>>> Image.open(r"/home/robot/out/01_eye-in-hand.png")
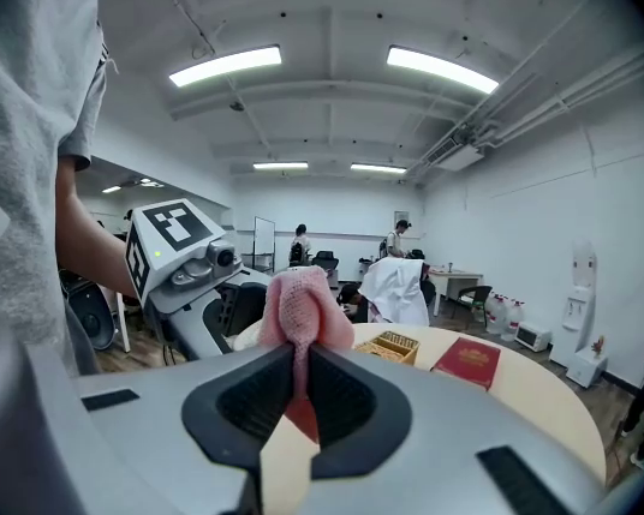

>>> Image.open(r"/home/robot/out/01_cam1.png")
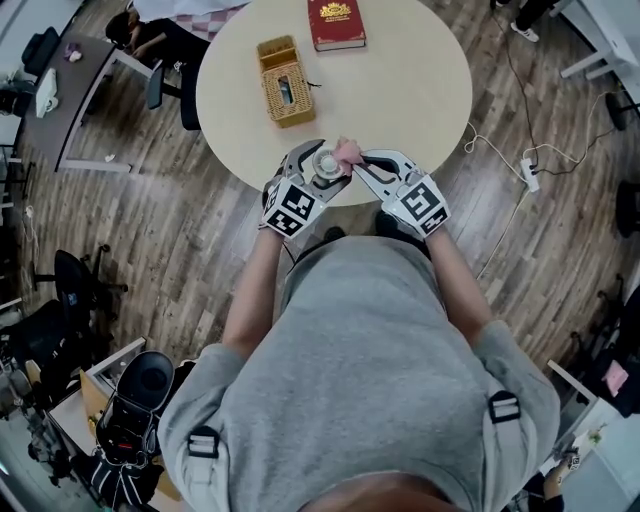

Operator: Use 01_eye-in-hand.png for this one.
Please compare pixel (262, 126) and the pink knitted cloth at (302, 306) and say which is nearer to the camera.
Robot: Should be the pink knitted cloth at (302, 306).
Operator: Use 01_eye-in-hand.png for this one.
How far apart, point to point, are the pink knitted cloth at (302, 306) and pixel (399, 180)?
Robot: Approximately 18.7 feet.
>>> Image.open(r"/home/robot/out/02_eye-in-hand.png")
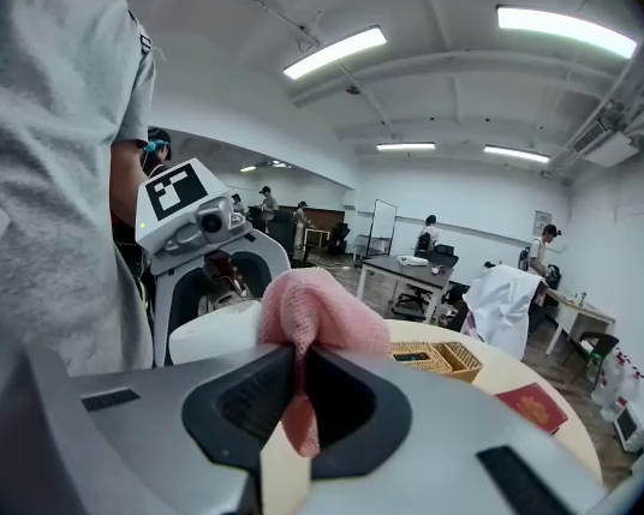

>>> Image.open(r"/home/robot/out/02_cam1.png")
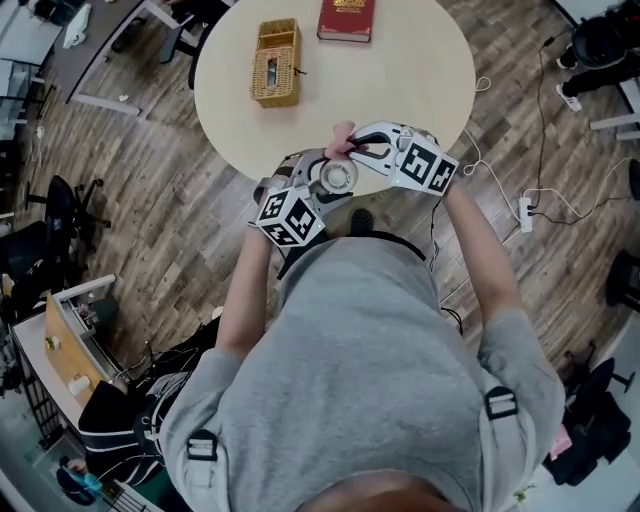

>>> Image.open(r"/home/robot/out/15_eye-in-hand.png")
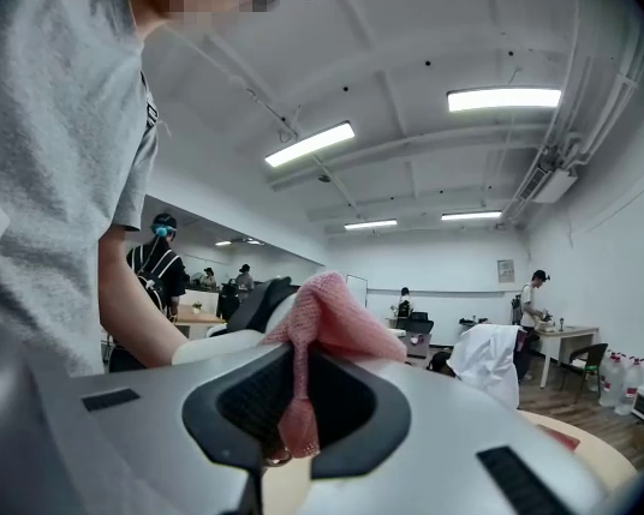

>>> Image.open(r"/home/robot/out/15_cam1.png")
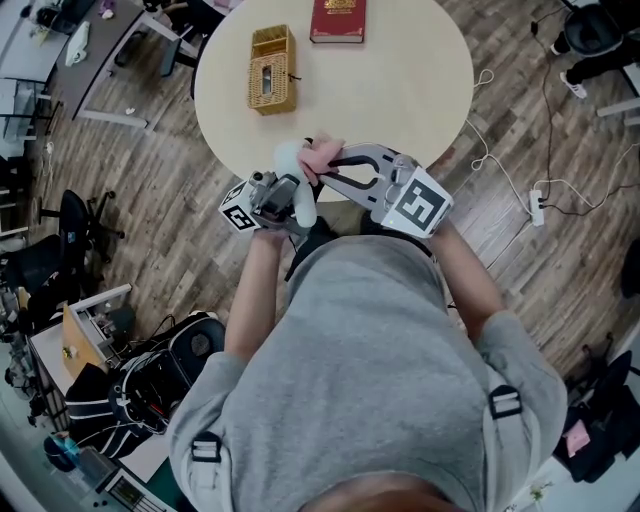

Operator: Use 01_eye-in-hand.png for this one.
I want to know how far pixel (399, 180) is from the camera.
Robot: Somewhere near 15.9 feet.
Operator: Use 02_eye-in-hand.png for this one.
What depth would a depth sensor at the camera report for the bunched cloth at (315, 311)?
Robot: The bunched cloth at (315, 311) sits about 0.4 feet away.
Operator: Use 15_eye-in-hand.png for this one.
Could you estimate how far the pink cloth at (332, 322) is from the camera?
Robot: It's roughly 0.3 feet from the lens.
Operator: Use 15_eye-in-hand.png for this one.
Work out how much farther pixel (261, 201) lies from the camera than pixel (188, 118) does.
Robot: Pixel (261, 201) is farther by 5.5 feet.
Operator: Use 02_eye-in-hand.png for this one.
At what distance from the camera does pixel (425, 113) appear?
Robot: Maybe 9.0 feet.
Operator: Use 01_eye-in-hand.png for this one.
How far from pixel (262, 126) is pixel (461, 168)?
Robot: The distance is about 13.8 feet.
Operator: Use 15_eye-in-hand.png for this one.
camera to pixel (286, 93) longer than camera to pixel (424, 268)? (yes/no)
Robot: No.
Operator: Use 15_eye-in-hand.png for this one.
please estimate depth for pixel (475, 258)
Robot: Close to 12.8 feet.
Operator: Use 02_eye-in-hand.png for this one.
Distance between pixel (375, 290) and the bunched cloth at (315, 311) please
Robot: The distance is about 10.5 feet.
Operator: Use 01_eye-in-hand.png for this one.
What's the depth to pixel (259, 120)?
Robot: 9.6 feet, roughly.
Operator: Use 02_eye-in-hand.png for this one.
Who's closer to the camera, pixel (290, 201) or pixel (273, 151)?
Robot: Pixel (273, 151) is the nearer one.
